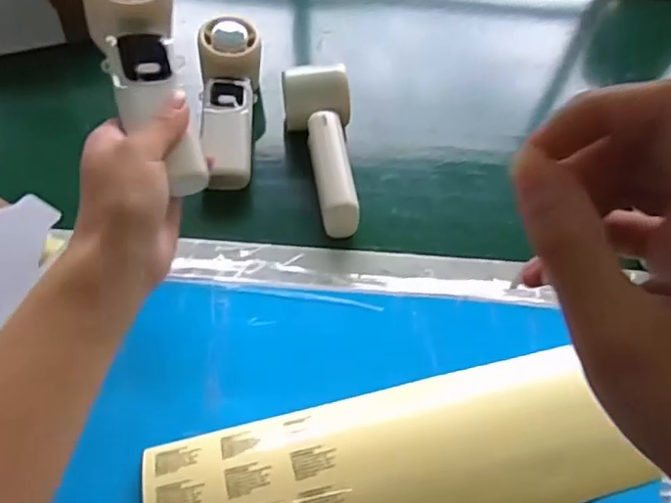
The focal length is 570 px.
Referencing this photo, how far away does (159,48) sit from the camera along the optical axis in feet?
1.199

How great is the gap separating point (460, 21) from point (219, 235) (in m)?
0.400

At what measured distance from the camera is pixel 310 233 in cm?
46.1

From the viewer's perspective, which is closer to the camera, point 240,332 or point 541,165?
point 541,165

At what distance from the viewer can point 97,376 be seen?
0.285m

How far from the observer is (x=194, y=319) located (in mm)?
385

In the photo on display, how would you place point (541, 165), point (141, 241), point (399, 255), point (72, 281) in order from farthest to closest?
point (399, 255)
point (141, 241)
point (72, 281)
point (541, 165)

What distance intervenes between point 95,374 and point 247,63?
32.2 cm

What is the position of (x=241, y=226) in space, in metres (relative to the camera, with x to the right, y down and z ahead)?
(-0.076, -0.020, 0.462)

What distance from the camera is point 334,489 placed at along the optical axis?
12.42 inches

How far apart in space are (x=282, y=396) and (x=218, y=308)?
0.245ft

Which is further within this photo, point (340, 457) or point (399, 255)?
point (399, 255)

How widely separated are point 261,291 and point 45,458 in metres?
0.178

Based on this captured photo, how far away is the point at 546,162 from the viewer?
168mm

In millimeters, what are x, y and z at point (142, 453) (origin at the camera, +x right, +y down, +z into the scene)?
(-113, 118, 334)

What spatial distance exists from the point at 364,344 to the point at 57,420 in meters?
0.195

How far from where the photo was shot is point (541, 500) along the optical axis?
1.041ft

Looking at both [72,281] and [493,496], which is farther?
[493,496]

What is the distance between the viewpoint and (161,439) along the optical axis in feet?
1.118

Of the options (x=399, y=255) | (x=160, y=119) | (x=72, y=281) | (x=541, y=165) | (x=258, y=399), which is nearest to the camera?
(x=541, y=165)

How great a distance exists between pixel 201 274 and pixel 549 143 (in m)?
0.293

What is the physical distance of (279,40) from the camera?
1.993ft

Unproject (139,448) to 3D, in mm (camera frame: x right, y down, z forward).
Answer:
(-115, 116, 335)
